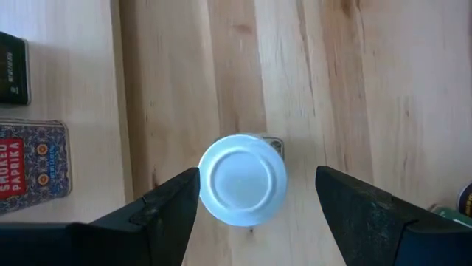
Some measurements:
To reach the white-lidded jar, how far do I go left or right, up or down, forward or back? Answer in centimetres. Answer: The fingertips need to go 0.7cm left, 0.0cm up and 0.4cm forward.
